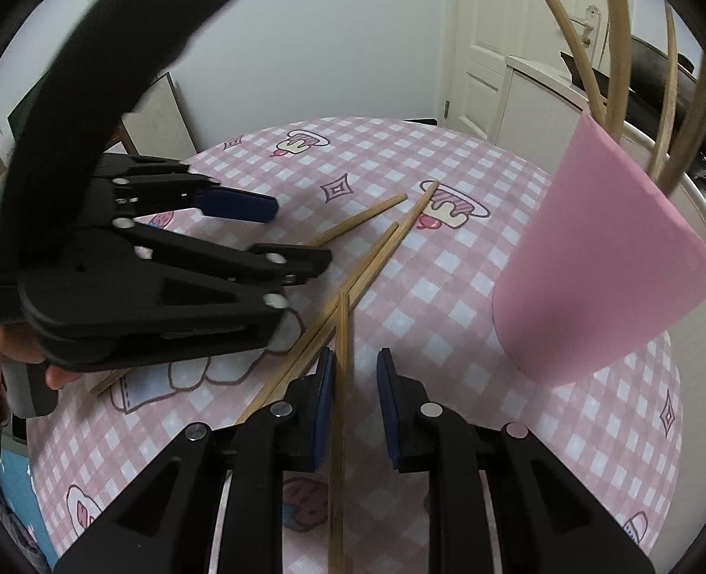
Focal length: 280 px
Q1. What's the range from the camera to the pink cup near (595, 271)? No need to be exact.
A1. 6 centimeters

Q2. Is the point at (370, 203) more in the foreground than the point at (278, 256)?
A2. No

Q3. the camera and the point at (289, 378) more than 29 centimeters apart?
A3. No

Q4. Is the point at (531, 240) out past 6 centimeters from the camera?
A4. Yes

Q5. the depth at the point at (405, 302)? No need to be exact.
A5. 14 centimeters

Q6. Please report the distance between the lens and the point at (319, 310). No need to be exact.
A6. 14 centimeters

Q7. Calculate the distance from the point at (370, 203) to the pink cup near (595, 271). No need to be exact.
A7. 15 centimeters

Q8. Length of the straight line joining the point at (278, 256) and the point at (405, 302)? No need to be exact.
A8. 7 centimeters

